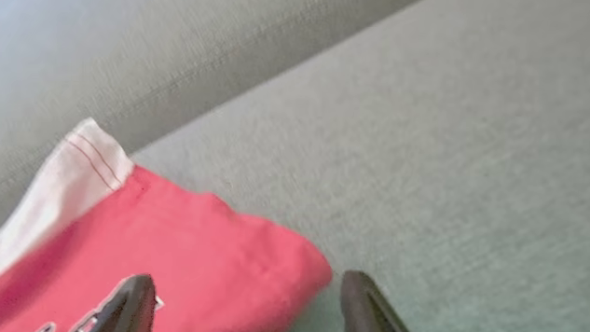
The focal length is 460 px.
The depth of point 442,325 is 119 millimetres.
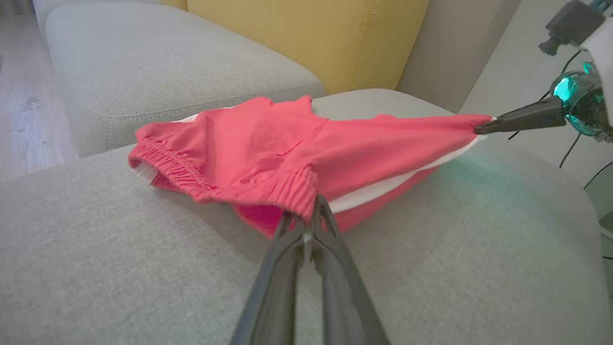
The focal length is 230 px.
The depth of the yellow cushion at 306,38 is 691 millimetres.
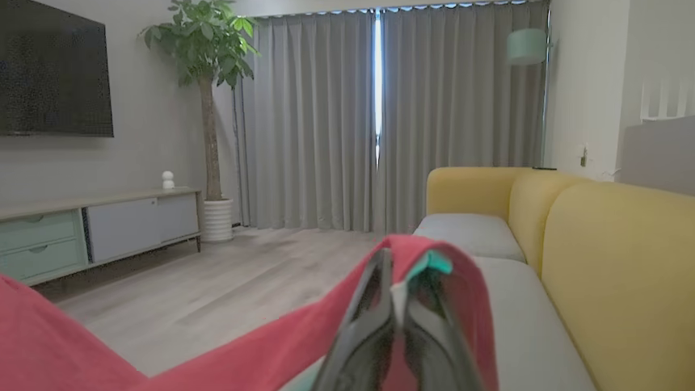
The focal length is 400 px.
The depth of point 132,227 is 2553 millimetres.
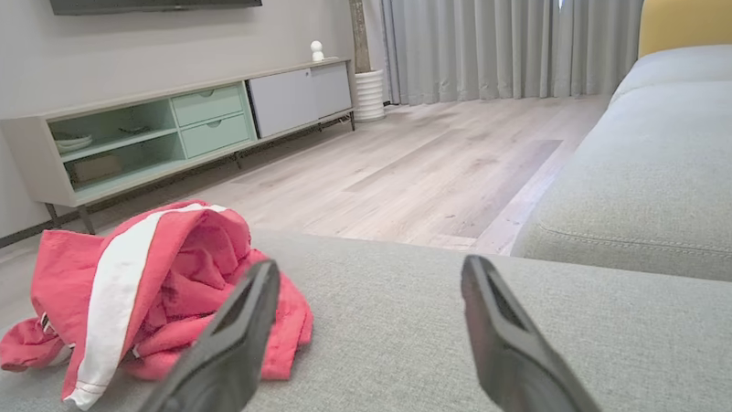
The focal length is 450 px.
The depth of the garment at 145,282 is 331 millimetres.
